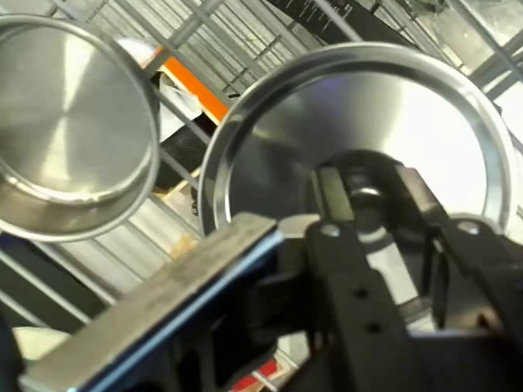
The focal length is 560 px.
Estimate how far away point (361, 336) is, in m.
0.084
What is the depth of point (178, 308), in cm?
9.6
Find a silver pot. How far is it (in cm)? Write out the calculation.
Position in the image: (38, 102)
Opposite edges: (38, 16), (38, 240)
Apparent size = 240 − 16 = 224 px
True size ≈ 9.8 cm
Depth = focal length × true size ÷ apparent size = 560 × 9.8 ÷ 224 = 24.5 cm
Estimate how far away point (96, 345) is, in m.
0.087
